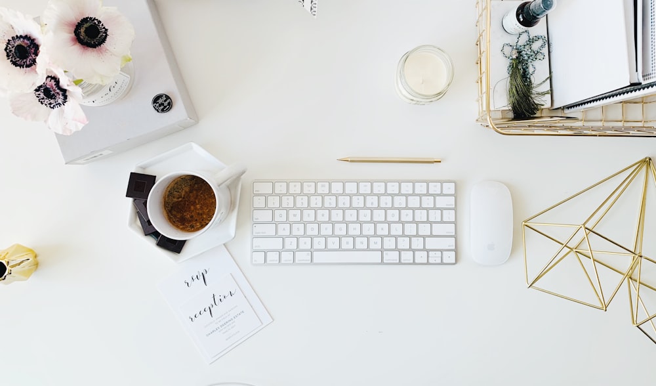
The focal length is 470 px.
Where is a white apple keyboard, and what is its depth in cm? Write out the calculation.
Position in the image: (353, 223)
Edges: (253, 223), (454, 221)
Size in pixels = √((454 − 253)² + (223 − 221)²) = 201 px
Real size ≈ 27.4 cm
Distance from the camera = focal length × real size / size in pixels = 470 × 27.4 / 201 = 64.1 cm
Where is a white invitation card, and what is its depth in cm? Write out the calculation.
Position in the image: (214, 303)
Edges: (188, 260), (239, 343)
Size in pixels = √((239 − 188)² + (343 − 260)²) = 97 px
Real size ≈ 13.3 cm
Distance from the camera = focal length × real size / size in pixels = 470 × 13.3 / 97 = 64.4 cm
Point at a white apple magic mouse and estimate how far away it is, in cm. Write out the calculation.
Position in the image: (491, 222)
Edges: (489, 180), (491, 264)
Size in pixels = √((491 − 489)² + (264 − 180)²) = 84 px
Real size ≈ 11.4 cm
Distance from the camera = focal length × real size / size in pixels = 470 × 11.4 / 84 = 63.8 cm
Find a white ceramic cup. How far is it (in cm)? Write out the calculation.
Position in the image: (218, 193)
Edges: (150, 219), (245, 172)
Size in pixels = √((245 − 150)² + (219 − 172)²) = 106 px
Real size ≈ 13.1 cm
Distance from the camera = focal length × real size / size in pixels = 470 × 13.1 / 106 = 58.1 cm
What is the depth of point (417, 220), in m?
0.647
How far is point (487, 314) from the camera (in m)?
0.654
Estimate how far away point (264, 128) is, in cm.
65.2
